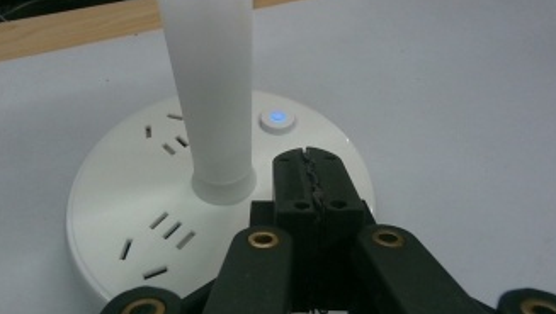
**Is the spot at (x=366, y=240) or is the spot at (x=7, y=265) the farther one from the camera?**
spot at (x=7, y=265)

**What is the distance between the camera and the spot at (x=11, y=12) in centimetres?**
141.3

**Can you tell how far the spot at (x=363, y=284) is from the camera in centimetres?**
7.2

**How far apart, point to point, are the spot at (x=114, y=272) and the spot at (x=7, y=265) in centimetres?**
6.5

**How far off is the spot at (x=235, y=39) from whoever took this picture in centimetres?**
9.0

